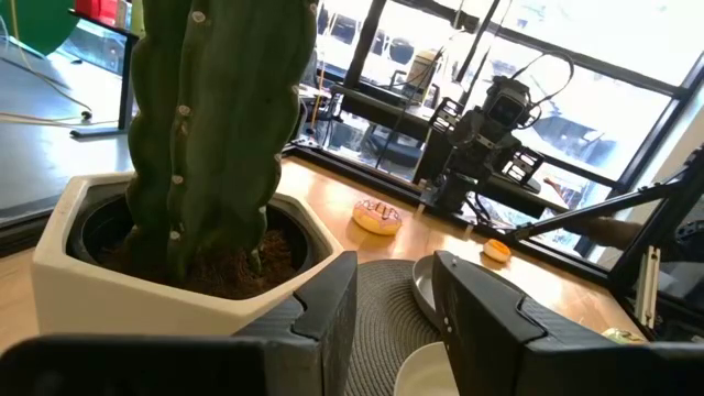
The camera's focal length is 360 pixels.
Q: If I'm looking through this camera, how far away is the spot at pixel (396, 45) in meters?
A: 1.96 m.
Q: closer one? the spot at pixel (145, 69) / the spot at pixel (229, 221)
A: The spot at pixel (145, 69).
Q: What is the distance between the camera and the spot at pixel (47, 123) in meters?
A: 1.76 m.
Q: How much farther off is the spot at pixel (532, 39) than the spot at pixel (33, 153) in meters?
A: 0.37 m.
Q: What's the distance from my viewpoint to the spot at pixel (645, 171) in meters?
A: 1.79 m.
